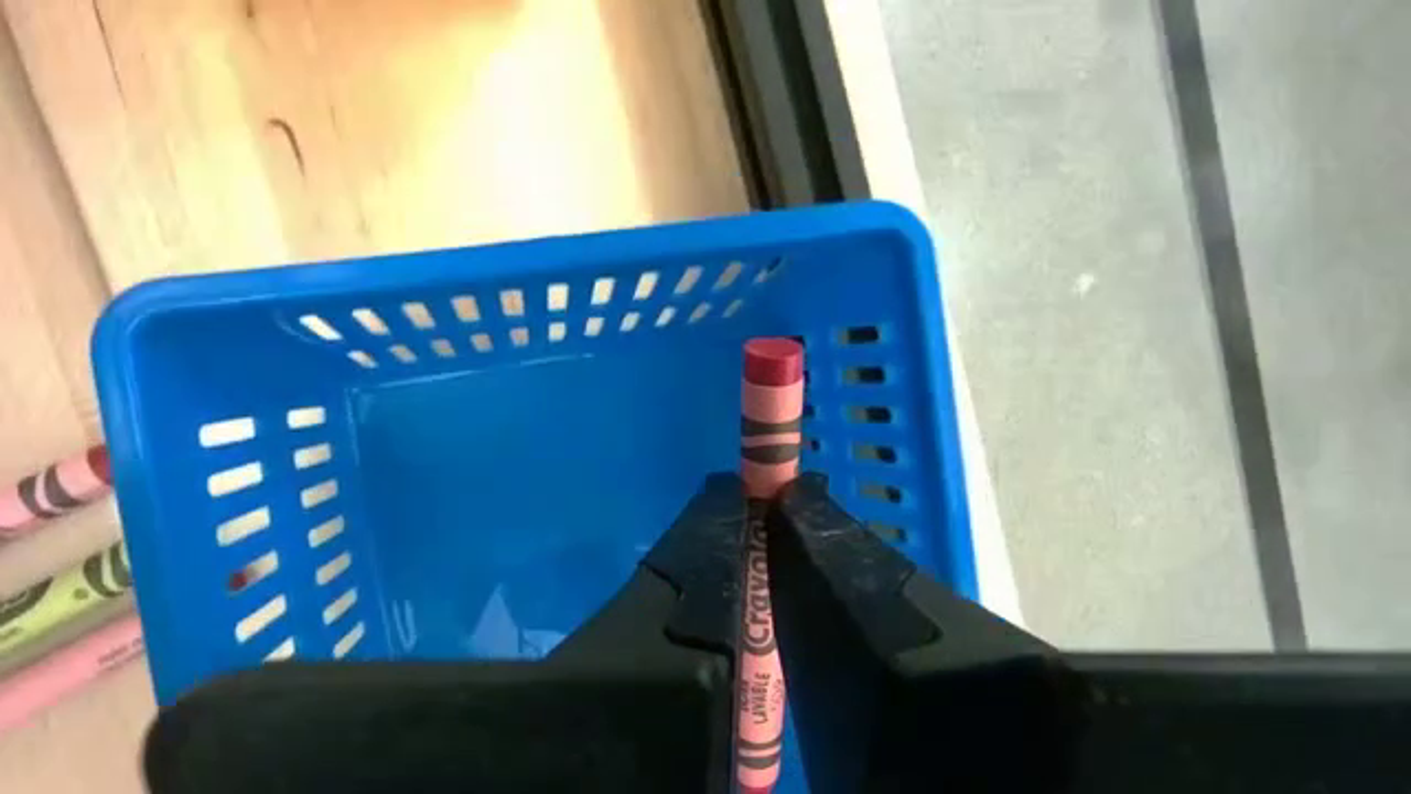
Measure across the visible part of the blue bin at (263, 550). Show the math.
Actual size: about 11.2 cm
Edges: (117, 496), (949, 392)
Size in pixels = sqrt((949 - 117)^2 + (496 - 392)^2) = 838 px
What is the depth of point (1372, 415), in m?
1.310
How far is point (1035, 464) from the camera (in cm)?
113.0
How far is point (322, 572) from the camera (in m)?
0.126
